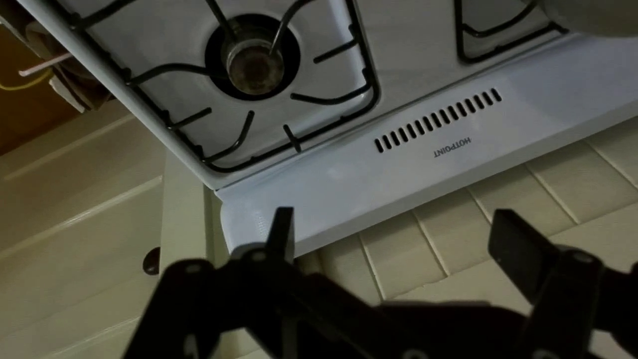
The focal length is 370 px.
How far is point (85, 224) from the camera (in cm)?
91.5
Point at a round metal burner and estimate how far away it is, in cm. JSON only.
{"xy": [260, 73], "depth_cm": 37.6}
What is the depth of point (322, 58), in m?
0.392
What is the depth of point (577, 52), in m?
0.439
